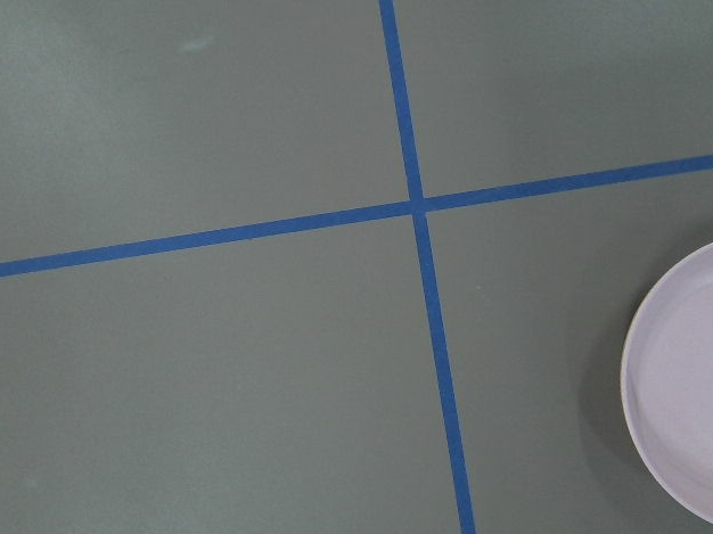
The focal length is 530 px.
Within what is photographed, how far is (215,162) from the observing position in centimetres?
39.1

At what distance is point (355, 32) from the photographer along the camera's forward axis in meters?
0.390

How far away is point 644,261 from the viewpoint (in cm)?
37.8

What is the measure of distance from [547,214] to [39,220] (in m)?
0.374

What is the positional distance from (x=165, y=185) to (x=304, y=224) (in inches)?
4.24

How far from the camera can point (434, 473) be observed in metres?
0.379

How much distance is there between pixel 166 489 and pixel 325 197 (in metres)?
0.242

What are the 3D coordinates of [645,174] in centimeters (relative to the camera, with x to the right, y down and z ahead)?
(20.8, -6.6, 38.0)

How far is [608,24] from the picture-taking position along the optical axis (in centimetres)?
38.4

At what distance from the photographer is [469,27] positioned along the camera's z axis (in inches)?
15.23

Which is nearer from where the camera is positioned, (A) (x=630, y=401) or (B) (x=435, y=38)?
(A) (x=630, y=401)

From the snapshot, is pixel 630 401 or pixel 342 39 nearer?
pixel 630 401

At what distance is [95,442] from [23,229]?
167 millimetres

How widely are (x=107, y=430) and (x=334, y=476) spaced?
16.9 centimetres

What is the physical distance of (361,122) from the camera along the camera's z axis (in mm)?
388

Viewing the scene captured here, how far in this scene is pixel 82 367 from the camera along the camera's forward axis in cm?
38.9

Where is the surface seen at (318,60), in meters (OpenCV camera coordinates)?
(-0.028, -0.152, 0.390)

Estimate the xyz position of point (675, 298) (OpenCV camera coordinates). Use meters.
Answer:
(0.221, 0.022, 0.366)

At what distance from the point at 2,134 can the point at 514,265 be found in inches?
15.48

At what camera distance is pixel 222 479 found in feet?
1.258

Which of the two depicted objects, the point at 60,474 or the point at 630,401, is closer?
the point at 630,401
